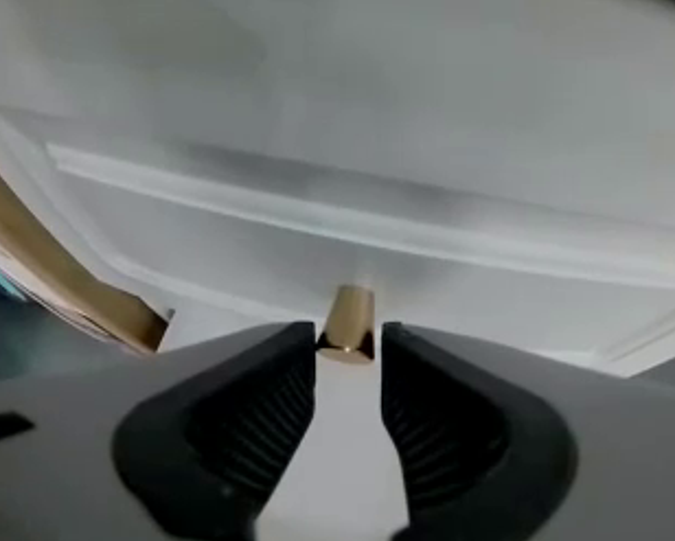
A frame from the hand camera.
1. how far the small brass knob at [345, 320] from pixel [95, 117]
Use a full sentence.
Going straight from the small brass knob at [345, 320] to pixel [95, 117] covers 11.0cm.
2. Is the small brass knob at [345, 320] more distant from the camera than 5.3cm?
yes
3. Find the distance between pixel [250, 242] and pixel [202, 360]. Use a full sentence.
distance from pixel [250, 242] to pixel [202, 360] is roughly 4.8cm
